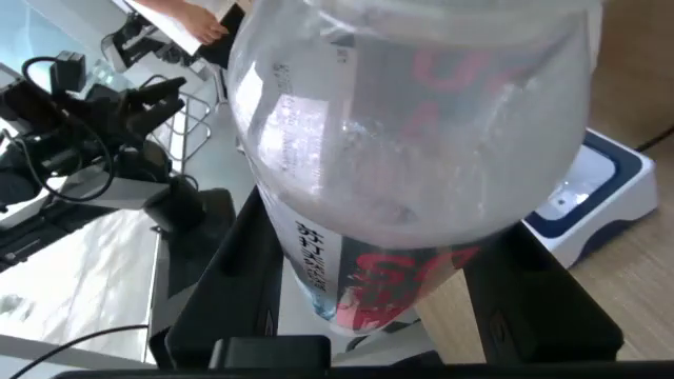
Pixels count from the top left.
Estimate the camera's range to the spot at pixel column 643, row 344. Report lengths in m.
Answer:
approximately 0.253 m
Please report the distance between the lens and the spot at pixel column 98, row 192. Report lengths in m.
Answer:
approximately 0.499 m
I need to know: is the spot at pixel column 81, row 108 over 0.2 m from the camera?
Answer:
yep
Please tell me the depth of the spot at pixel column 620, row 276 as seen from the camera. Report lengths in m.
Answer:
approximately 0.284 m
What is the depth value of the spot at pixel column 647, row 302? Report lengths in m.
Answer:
approximately 0.266 m
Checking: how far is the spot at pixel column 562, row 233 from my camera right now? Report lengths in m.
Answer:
approximately 0.268 m
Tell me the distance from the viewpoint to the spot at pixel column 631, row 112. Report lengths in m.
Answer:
approximately 0.363 m
